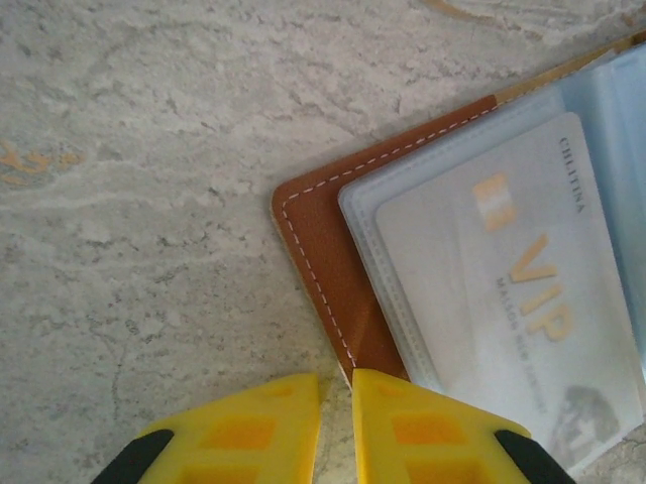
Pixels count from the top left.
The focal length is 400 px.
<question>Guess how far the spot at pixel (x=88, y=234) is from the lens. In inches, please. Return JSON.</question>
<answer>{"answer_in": 2.9}</answer>
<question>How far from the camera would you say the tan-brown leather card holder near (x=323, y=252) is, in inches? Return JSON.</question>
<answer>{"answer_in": 3.3}</answer>
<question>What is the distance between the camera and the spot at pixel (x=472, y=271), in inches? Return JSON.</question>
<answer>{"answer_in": 3.3}</answer>
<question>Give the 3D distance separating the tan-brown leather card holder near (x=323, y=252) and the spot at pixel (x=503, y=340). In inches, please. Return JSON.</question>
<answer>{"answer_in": 1.8}</answer>
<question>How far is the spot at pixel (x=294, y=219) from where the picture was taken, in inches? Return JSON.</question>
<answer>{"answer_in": 3.3}</answer>
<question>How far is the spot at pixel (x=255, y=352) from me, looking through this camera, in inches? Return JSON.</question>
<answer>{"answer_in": 3.4}</answer>
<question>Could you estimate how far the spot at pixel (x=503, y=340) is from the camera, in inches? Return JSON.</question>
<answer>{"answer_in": 3.5}</answer>
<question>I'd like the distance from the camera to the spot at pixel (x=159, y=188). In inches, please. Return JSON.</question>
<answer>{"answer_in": 3.0}</answer>
